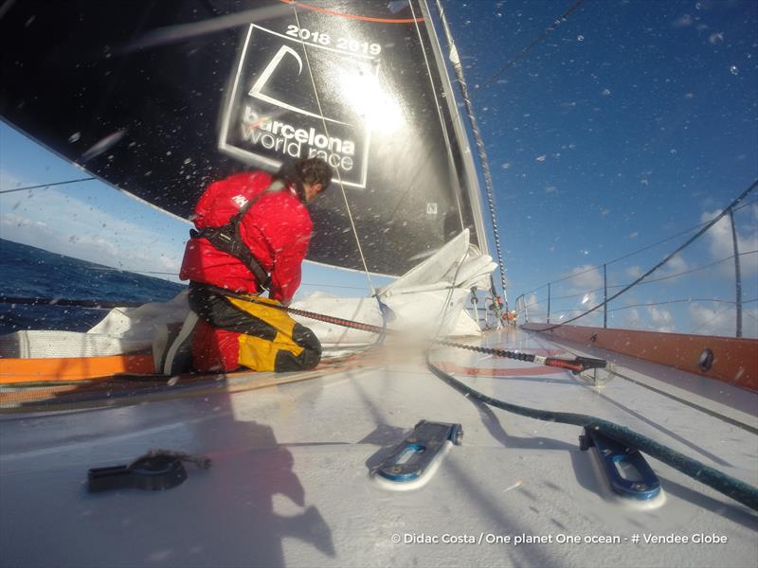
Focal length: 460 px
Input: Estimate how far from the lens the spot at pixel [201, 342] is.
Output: 2.21 m
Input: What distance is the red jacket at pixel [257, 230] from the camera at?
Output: 2.27 m
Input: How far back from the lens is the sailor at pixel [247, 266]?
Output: 2.30 m
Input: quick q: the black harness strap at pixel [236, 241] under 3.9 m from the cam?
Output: yep
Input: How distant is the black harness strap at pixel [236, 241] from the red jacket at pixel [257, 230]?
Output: 0.12 m
